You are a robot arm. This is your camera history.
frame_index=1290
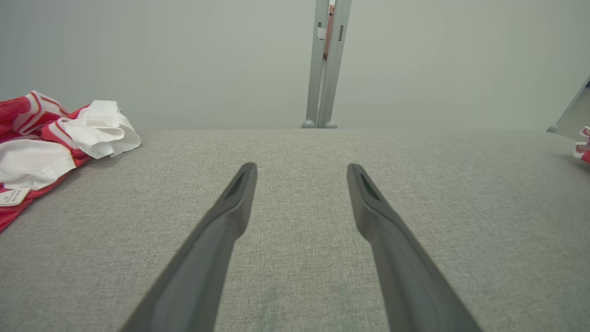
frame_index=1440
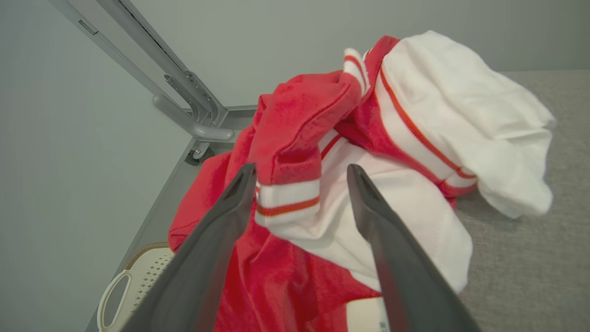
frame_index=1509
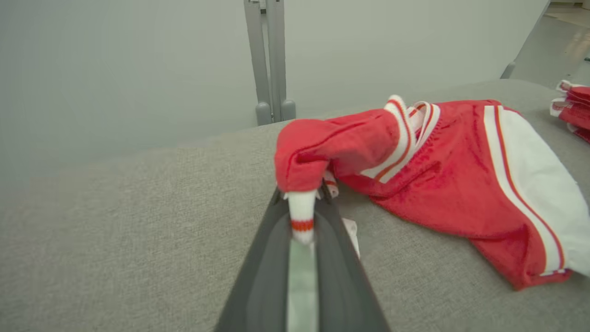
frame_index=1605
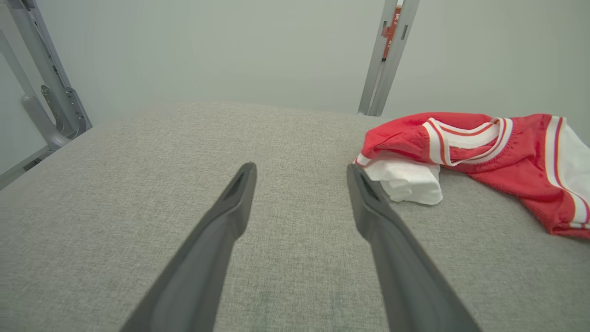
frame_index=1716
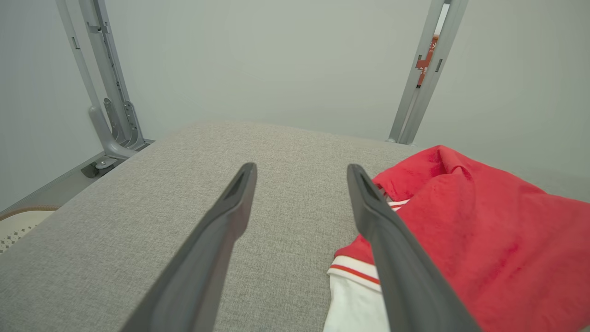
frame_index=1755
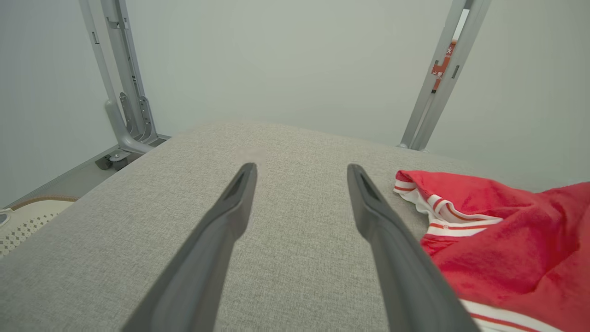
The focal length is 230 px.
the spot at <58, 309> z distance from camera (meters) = 0.16
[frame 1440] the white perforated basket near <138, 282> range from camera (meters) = 0.48
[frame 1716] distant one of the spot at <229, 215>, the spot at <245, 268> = spot at <245, 268>
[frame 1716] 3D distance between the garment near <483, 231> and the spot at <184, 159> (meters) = 0.37
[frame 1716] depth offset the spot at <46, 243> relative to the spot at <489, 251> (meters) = 0.03
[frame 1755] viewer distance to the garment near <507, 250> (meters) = 0.19
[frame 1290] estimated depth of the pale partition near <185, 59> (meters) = 0.55
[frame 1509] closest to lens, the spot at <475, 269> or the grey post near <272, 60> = spot at <475, 269>
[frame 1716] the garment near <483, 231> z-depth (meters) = 0.20
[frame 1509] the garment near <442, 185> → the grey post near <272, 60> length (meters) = 0.46
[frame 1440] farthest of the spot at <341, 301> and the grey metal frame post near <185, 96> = grey metal frame post near <185, 96>
